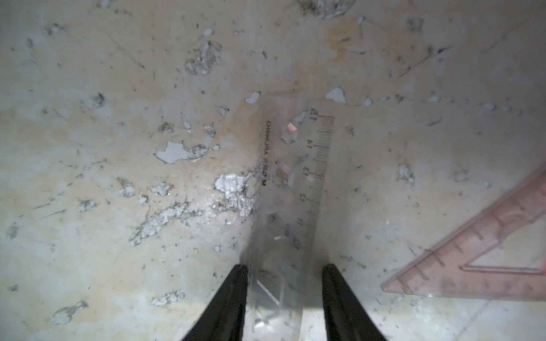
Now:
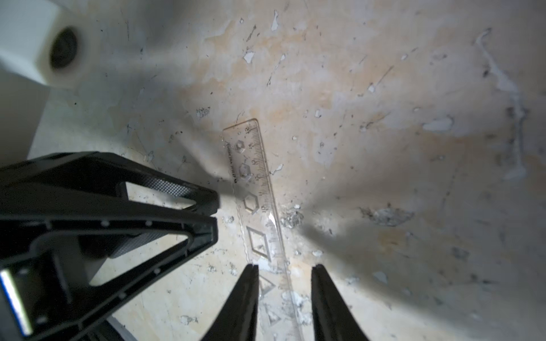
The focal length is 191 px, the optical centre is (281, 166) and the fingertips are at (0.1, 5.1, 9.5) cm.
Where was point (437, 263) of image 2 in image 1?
[395, 48]
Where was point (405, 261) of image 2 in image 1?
[361, 60]
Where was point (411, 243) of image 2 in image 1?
[365, 30]
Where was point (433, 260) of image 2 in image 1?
[391, 45]
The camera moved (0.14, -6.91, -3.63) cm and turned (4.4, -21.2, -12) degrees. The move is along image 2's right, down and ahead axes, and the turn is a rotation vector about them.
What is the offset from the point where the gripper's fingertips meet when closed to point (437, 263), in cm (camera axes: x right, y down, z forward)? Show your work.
Match in image 1: (395, 48)
Lens distortion: small
With the camera's turn undone = (395, 48) rotated by (-4.4, 21.2, 12) degrees = (549, 68)
Disparity in y = 68 - 263 = -195 px
Pixels from centre = 68 - 166 = -98 px
Depth = (focal length × move down - pixels from centre × move ahead) / disparity = (191 × (-6.91) - (-98) × (-3.63)) / (-195) = (-1319.81 - 355.74) / (-195) = -1675.55 / (-195) = 8.6 cm
Right of the camera ≈ 7.0 cm
Down from the camera ≈ 4.1 cm
Offset = (right, down, depth) - fingertips = (7.0, 4.1, 8.6) - (0.1, 5.1, 9.5) = (6.9, -1.0, -0.9) cm
Would the fingertips close on that exact spot? no
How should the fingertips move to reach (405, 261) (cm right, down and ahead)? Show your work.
Match in image 1: (361, 60)
Lens distortion: small
With the camera's turn undone = (361, 60) rotated by (-4.4, 21.2, 12) degrees = (486, 82)
Disparity in y = 82 - 261 = -179 px
Pixels from centre = 82 - 166 = -84 px
Depth = (focal length × move down - pixels from centre × move ahead) / disparity = (191 × (-6.91) - (-84) × (-3.63)) / (-179) = (-1319.81 - 304.92) / (-179) = -1624.73 / (-179) = 9.1 cm
Right of the camera ≈ 5.8 cm
Down from the camera ≈ 4.2 cm
Offset = (right, down, depth) - fingertips = (5.8, 4.2, 9.1) - (0.1, 5.1, 9.5) = (5.7, -0.9, -0.4) cm
Would the fingertips close on that exact spot? no
